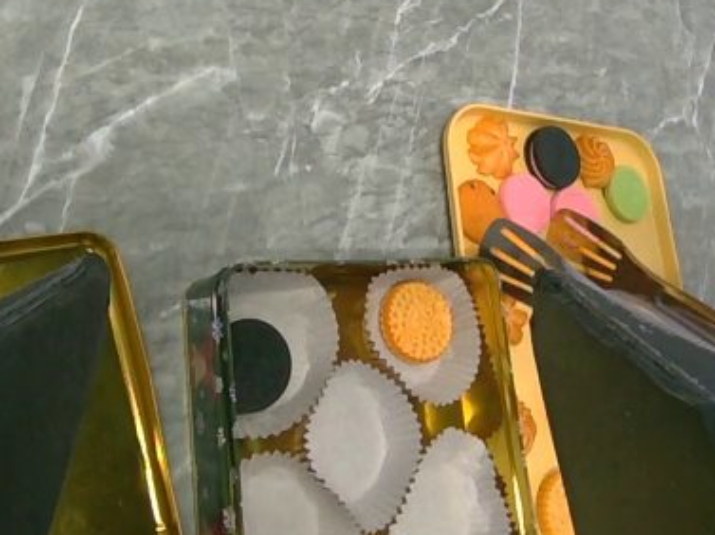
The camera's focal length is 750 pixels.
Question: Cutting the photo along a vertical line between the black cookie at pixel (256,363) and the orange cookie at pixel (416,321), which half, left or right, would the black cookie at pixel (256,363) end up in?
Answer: Left.

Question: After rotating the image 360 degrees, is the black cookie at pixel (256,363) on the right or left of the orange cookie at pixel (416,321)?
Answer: Left.

